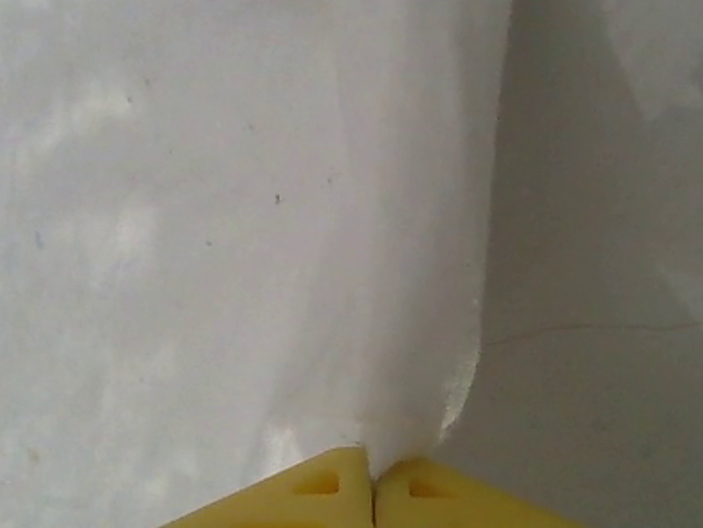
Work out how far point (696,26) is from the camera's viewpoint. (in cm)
12.3 centimetres

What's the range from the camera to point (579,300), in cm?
15.1 centimetres

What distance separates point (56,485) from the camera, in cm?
28.4 centimetres

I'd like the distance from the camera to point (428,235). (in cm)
16.2 centimetres

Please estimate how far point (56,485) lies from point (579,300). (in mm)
226 millimetres

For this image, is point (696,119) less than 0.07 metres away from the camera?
no

